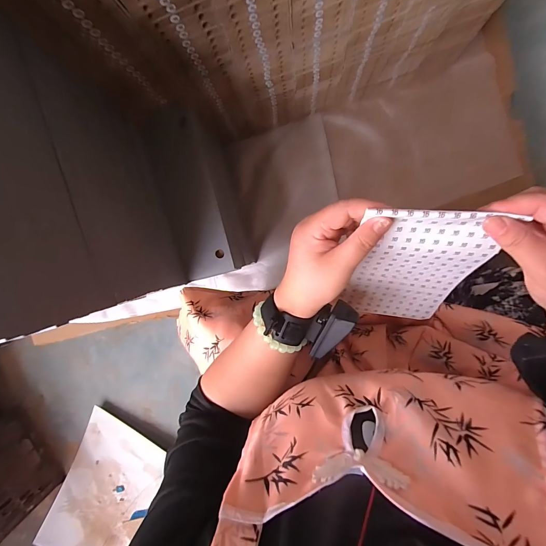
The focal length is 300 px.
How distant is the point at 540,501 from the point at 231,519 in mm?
195

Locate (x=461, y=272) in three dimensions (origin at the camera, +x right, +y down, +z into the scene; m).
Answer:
(0.191, -0.001, 0.308)

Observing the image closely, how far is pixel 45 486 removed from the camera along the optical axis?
3.040 ft

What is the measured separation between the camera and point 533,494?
0.19 metres

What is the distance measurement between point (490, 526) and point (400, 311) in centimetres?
23.1

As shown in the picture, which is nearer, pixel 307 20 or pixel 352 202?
pixel 352 202

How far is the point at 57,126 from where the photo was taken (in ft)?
0.97

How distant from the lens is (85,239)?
29.1cm

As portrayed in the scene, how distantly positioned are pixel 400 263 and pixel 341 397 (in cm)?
14.2

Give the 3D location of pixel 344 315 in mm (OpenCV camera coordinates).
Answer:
(74, 44, 312)

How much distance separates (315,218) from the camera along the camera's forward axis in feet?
0.86

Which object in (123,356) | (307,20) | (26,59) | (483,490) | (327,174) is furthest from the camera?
(123,356)

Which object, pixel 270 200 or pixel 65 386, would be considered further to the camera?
pixel 65 386

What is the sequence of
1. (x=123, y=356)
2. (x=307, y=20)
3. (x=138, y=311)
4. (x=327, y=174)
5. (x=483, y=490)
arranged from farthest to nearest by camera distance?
(x=123, y=356), (x=138, y=311), (x=327, y=174), (x=307, y=20), (x=483, y=490)

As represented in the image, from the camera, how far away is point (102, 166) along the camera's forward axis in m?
0.35

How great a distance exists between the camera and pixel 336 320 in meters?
0.31

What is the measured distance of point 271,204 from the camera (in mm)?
680

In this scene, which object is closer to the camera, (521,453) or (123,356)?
(521,453)

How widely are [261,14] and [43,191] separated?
1.012 ft

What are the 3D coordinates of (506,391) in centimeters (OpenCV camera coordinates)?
(19.8, 10.1, 25.7)

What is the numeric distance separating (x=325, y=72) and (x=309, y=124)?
6.16 inches

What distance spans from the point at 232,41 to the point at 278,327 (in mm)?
354

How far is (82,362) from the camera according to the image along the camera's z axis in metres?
0.90
